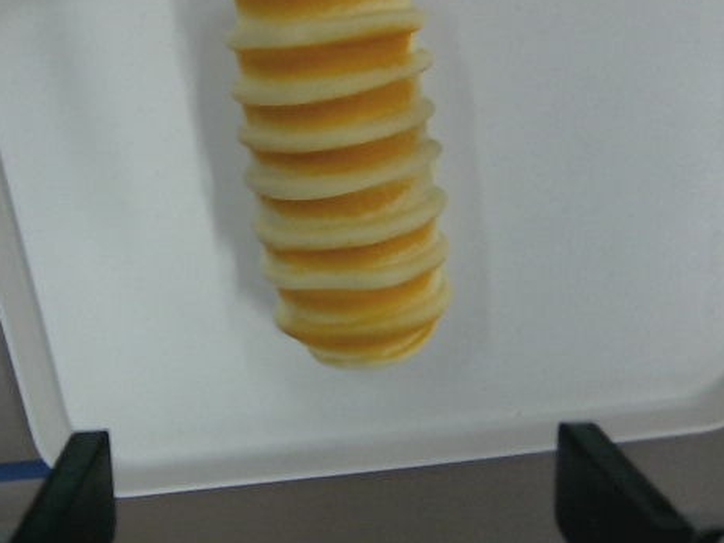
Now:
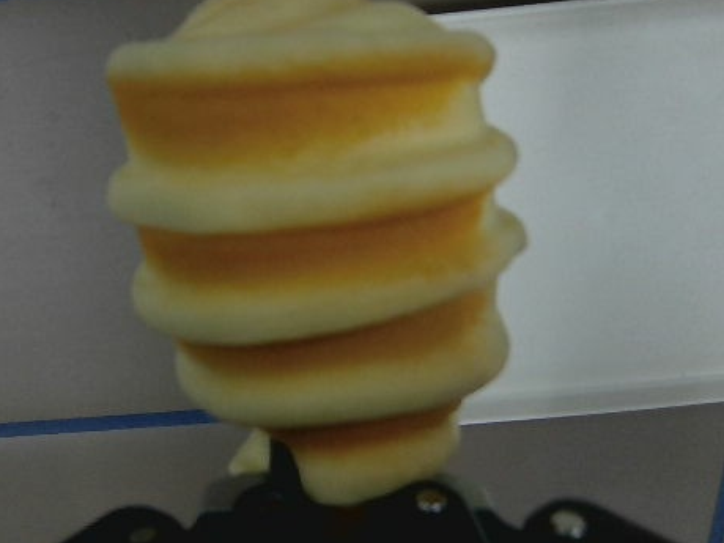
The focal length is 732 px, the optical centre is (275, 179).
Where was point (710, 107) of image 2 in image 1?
[503, 58]
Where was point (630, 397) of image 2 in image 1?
[459, 439]
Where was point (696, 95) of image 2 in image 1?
[482, 42]
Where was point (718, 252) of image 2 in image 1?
[543, 248]
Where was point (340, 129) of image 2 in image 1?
moved
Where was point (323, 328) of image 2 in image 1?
moved
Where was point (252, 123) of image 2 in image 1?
moved
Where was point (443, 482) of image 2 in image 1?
on the gripper
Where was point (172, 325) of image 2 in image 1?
moved
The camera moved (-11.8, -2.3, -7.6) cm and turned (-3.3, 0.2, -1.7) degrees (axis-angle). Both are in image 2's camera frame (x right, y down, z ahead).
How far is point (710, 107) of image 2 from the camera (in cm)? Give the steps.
In image 1: (503, 58)
Lens distortion: small
Corrected for the turn = (503, 58) rotated by (3.3, -0.2, 1.7) degrees = (507, 21)
Shift in x = 507 - 710 = -203 px
Pixels from centre = 507 - 275 = 232 px
Depth = (focal length · move right - pixels from centre · move ahead) / shift = (732 · (-11.8) - 232 · (-7.6)) / (-203) = (-8637.6 - (-1763.2)) / (-203) = -6874.4 / (-203) = 33.9 cm
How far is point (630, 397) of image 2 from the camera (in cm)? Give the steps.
In image 1: (459, 439)
Lens distortion: small
Corrected for the turn = (459, 439) rotated by (3.3, -0.2, 1.7) degrees = (446, 397)
Shift in x = 446 - 630 = -184 px
Pixels from centre = 446 - 275 = 171 px
Depth = (focal length · move right - pixels from centre · move ahead) / shift = (732 · (-11.8) - 171 · (-7.6)) / (-184) = (-8637.6 - (-1299.6)) / (-184) = -7338 / (-184) = 39.9 cm
